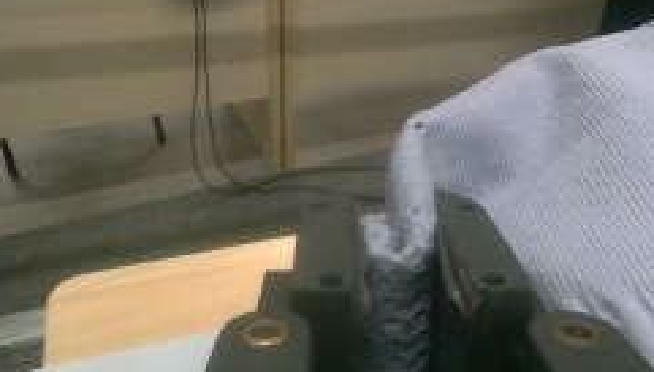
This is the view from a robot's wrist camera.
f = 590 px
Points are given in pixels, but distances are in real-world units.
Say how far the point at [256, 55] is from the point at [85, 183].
Around 58.3 cm.
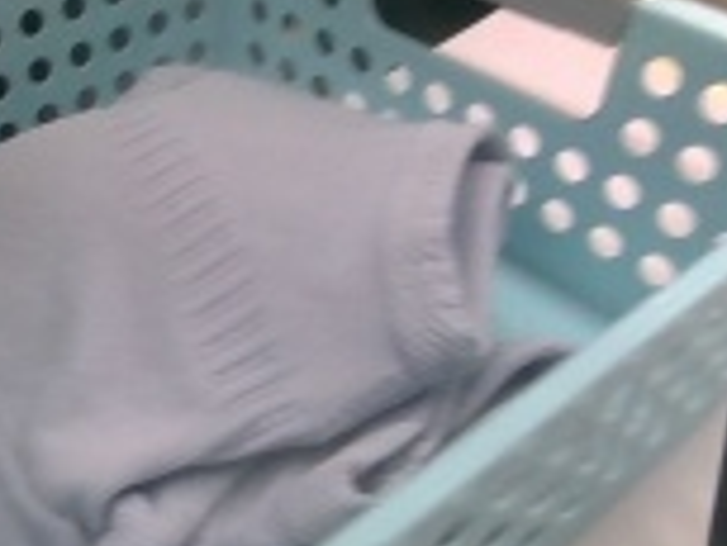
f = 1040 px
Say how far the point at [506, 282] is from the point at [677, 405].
Around 7.4 cm.
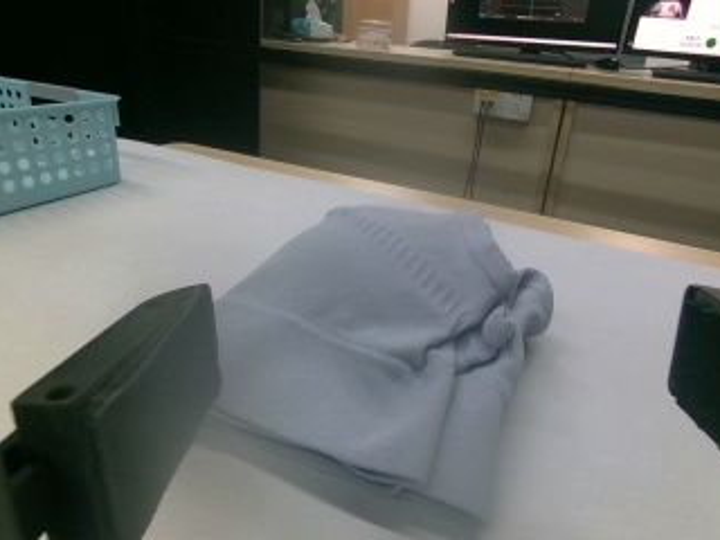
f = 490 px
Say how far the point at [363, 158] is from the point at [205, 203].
Around 124.1 cm.
